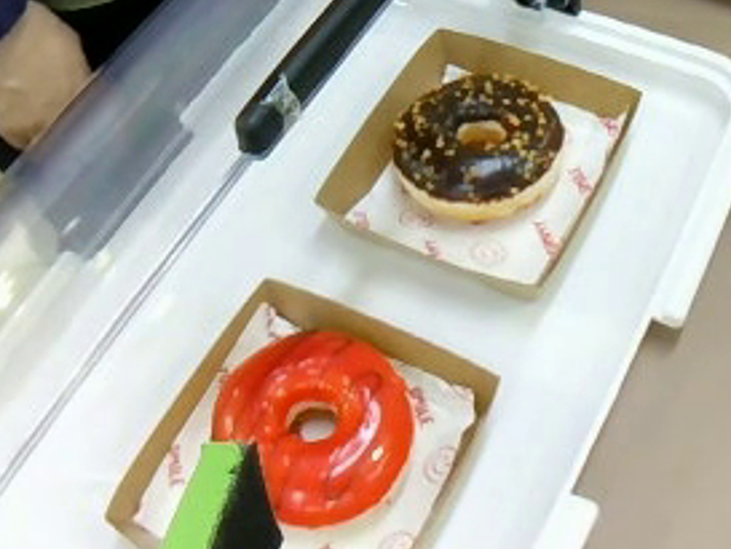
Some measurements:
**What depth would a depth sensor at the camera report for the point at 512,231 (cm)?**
50.5

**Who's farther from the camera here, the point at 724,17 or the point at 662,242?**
point at 724,17

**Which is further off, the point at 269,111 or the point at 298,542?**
point at 298,542

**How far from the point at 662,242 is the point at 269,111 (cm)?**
26.1

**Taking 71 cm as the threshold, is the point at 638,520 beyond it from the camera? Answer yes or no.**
No

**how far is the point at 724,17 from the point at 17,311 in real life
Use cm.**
47.6

